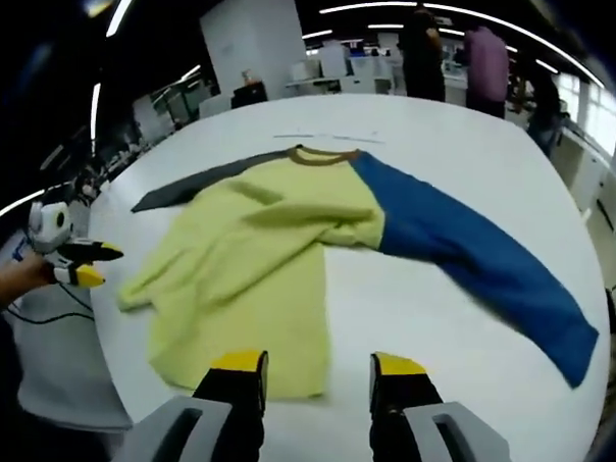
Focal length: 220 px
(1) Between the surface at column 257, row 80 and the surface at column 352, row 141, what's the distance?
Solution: 268.9 centimeters
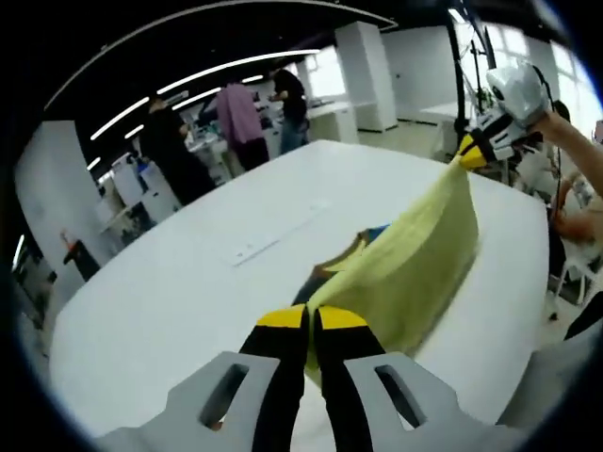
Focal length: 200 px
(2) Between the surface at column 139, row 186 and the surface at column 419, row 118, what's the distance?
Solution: 538.8 centimeters
